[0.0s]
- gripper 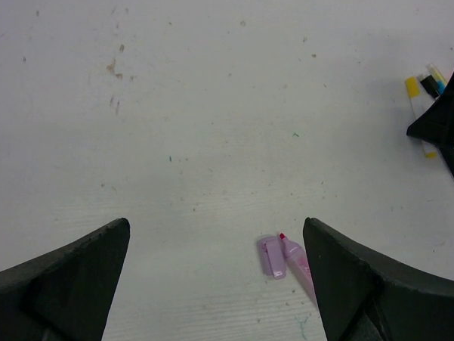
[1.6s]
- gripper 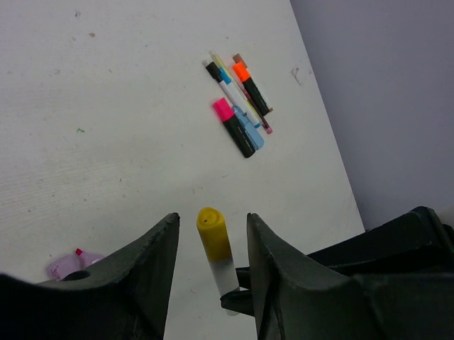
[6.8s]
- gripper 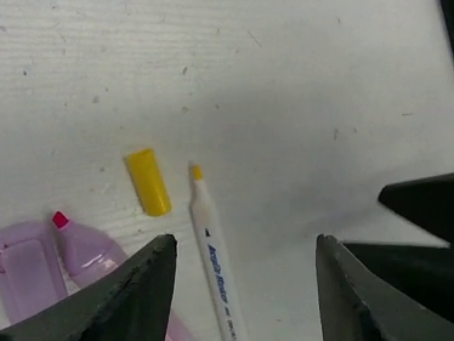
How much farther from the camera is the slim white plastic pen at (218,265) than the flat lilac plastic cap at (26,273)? Roughly 57 millimeters
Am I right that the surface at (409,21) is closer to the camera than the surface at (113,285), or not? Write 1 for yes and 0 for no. 0
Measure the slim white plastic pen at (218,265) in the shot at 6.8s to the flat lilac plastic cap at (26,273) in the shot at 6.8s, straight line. Roughly 93 millimeters
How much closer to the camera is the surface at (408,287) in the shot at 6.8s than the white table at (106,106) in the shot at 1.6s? 146 millimeters
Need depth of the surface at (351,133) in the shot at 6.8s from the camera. Roughly 282 millimeters
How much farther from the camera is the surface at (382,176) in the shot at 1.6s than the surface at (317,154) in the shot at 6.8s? 422 millimeters
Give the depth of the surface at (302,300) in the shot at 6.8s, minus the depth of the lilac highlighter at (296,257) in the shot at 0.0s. -42 millimeters
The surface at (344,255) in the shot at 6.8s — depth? Roughly 121 millimeters
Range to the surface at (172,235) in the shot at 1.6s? Roughly 120 millimeters
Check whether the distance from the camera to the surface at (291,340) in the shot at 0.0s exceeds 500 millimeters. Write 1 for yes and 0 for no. 0
